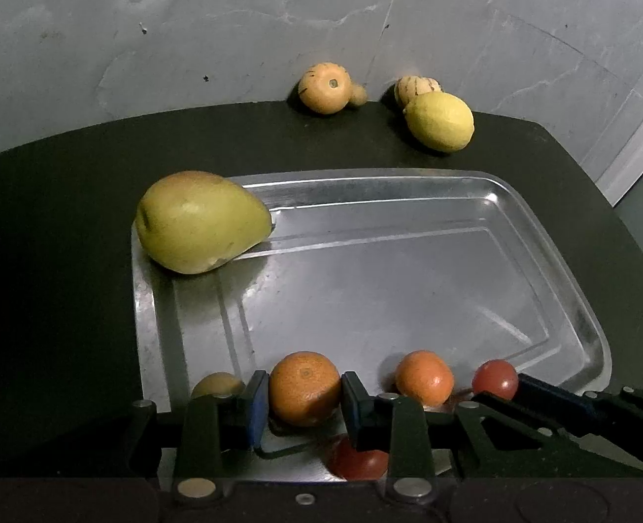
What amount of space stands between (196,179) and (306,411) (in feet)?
0.375

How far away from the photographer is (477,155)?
33.4 centimetres

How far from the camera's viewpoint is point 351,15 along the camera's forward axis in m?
0.261

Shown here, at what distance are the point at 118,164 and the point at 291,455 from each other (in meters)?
0.219

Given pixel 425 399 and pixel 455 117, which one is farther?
pixel 455 117

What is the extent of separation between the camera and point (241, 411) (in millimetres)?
100

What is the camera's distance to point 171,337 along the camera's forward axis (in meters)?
0.162

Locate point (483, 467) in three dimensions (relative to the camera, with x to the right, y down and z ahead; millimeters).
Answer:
(34, 42, 63)

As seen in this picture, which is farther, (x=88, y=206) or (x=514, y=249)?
(x=514, y=249)

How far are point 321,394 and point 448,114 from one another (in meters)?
0.246

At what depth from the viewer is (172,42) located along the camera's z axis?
0.745ft

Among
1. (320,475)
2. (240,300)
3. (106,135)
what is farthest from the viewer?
(106,135)

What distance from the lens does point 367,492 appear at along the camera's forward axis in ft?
0.182

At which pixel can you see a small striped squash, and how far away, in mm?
(417, 87), 309 mm

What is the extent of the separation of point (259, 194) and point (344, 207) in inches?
2.23

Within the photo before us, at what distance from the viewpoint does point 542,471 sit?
0.058 metres

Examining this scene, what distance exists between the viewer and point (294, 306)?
19.1 cm

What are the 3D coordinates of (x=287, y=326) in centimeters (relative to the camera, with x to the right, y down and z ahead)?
(-1.7, 3.2, 18.4)
